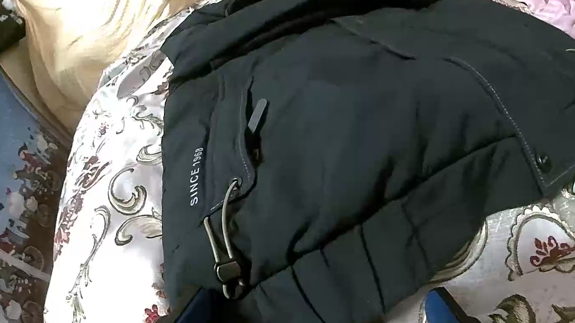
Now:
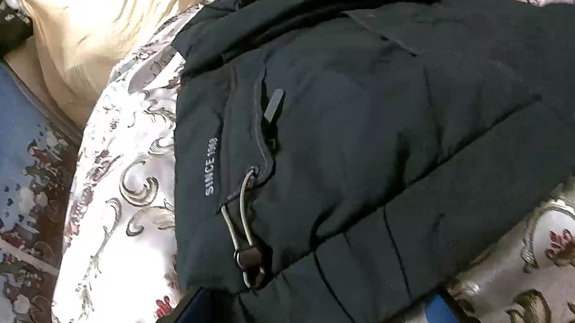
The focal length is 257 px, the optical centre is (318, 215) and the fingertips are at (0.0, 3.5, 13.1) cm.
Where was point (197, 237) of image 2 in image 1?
[182, 248]
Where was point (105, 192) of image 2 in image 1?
[94, 200]
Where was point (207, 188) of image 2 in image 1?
[192, 199]
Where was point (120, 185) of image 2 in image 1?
[108, 193]
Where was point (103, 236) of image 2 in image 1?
[92, 244]
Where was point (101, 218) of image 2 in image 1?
[91, 226]
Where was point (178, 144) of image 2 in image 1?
[165, 152]
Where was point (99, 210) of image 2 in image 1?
[88, 218]
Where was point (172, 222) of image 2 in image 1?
[160, 231]
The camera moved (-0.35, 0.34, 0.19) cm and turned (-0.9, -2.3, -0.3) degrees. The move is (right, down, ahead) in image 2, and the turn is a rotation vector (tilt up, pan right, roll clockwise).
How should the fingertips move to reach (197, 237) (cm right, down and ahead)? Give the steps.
Match in image 1: (182, 248)
Lens distortion: too large to triangulate
Depth ≈ 12.7 cm
Right of the camera ≈ -6.5 cm
Down from the camera ≈ 1.2 cm
Offset = (right, down, depth) − fingertips = (-6.5, 1.2, 12.7) − (0.0, 3.5, 13.1) = (-6.5, -2.3, -0.4) cm
Would closing now pinch that exact spot? no
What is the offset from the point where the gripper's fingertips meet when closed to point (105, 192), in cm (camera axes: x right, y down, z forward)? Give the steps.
Match in image 1: (94, 200)
Lens distortion: too large to triangulate
Depth ≈ 19.8 cm
Right of the camera ≈ -22.2 cm
Down from the camera ≈ -2.4 cm
Offset = (right, down, depth) − fingertips = (-22.2, -2.4, 19.8) − (0.0, 3.5, 13.1) = (-22.2, -5.9, 6.7) cm
Would closing now pinch that exact spot? no
